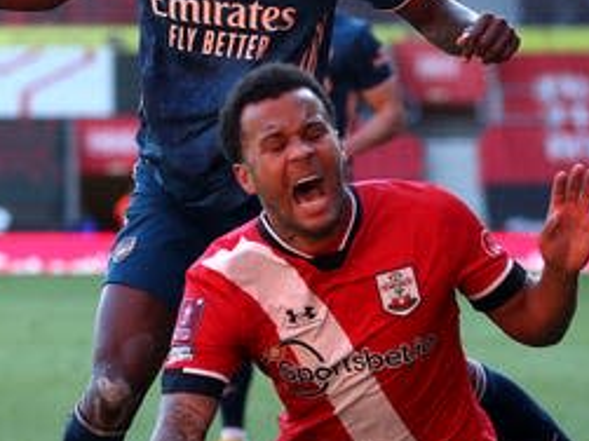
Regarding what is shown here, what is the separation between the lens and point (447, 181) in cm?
4106

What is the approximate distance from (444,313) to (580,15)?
38.1 m

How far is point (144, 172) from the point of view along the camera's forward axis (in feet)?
19.8

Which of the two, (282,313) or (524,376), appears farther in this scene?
(524,376)

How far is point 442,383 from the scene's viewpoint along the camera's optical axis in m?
5.28

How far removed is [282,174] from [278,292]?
0.31m

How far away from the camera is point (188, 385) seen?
4962 mm

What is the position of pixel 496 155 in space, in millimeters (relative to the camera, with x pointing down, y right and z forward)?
(-1112, 3480, 40027)

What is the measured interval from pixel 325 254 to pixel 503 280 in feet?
1.31

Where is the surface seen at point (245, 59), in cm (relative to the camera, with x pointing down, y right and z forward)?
(-40, -12, 583)

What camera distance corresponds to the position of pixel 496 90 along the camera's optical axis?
41516mm

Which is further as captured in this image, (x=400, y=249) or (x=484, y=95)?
(x=484, y=95)

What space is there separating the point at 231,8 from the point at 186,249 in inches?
24.8

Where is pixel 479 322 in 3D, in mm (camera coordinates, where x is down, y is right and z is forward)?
(1002, 1819, 22750)

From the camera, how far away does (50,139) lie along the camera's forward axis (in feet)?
126

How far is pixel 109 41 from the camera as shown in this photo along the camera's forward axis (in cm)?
4088

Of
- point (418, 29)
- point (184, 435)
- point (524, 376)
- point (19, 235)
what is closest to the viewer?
point (184, 435)

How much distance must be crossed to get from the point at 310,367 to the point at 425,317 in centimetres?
28

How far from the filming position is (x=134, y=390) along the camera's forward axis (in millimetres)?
5681

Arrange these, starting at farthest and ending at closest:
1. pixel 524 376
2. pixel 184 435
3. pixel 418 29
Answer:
1. pixel 524 376
2. pixel 418 29
3. pixel 184 435

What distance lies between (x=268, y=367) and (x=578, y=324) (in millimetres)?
17061

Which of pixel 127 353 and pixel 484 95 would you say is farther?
pixel 484 95

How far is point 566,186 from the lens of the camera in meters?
4.85
